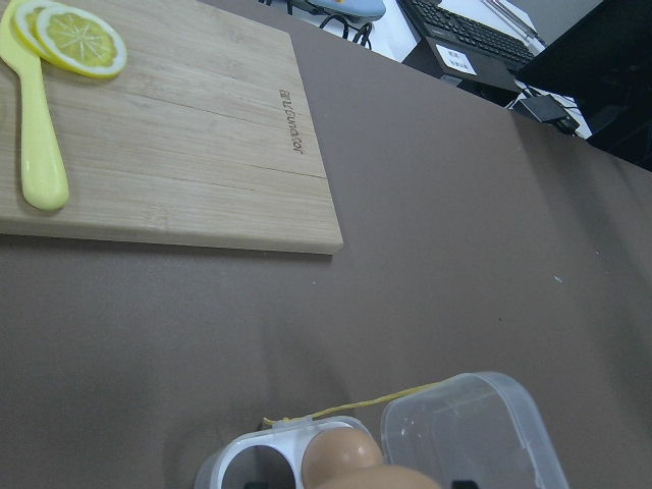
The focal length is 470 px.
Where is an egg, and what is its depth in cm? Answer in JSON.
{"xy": [340, 450], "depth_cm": 24.6}
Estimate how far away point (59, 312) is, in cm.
25.4
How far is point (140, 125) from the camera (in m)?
0.32
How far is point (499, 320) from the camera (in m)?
0.46
